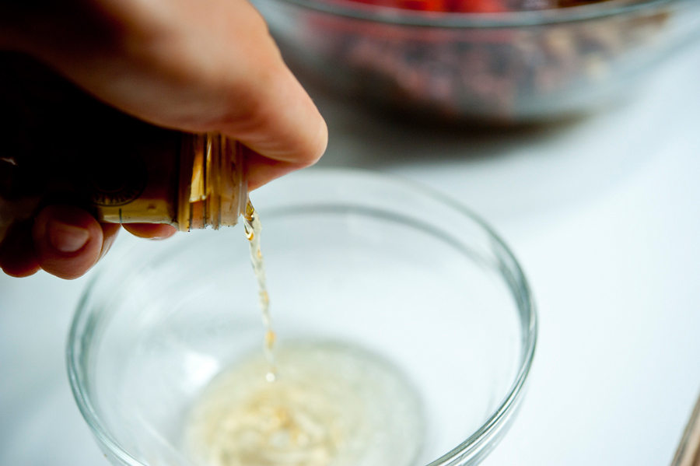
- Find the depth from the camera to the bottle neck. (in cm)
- about 25.3 centimeters
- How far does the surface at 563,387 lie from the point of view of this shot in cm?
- about 33.2 centimeters
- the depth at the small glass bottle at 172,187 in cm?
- about 25.1 centimeters
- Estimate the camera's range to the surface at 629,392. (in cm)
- about 32.8 centimeters
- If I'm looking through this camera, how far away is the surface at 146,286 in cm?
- about 36.1 centimeters
